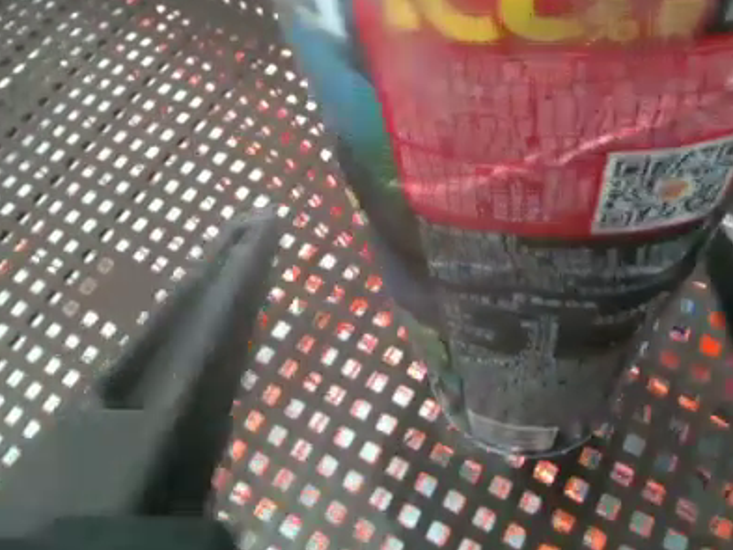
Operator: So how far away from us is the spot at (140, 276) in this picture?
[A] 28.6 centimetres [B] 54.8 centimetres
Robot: A
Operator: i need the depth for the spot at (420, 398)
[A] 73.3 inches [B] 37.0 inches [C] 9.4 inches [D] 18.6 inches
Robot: C
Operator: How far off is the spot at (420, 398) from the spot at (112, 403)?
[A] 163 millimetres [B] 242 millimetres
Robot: A
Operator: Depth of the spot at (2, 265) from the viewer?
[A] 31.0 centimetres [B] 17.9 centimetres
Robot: A
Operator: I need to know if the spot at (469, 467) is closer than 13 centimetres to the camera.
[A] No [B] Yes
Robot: A
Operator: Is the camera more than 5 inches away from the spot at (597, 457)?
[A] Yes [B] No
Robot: A
